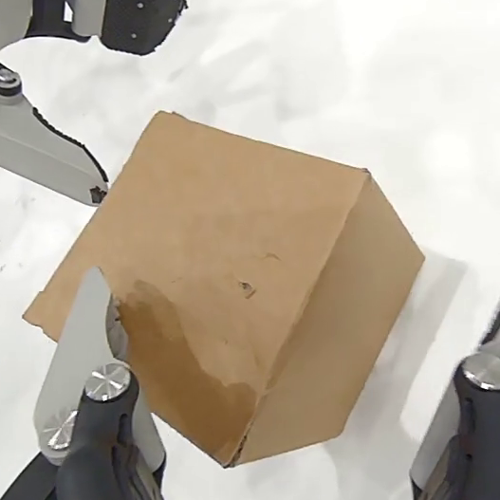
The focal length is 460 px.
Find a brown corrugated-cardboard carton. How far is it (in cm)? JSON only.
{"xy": [261, 273], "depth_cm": 11.4}
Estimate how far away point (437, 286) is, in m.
0.18
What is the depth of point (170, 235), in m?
0.13
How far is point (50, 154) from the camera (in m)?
0.15
